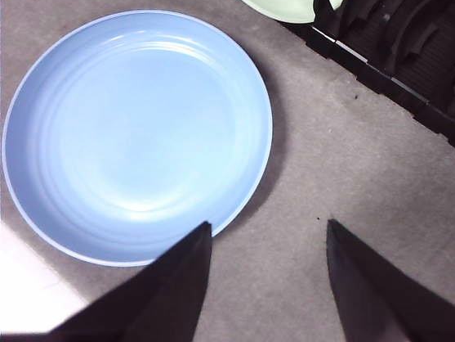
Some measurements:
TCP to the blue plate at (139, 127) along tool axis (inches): 7.1
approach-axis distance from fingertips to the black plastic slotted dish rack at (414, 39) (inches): 8.6
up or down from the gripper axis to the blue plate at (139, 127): down
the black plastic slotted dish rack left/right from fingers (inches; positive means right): 4.8
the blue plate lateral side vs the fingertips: left
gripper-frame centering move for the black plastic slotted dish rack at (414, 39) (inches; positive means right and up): 4.8, 1.6
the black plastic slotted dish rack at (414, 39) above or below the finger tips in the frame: above
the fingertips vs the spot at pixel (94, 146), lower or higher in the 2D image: lower
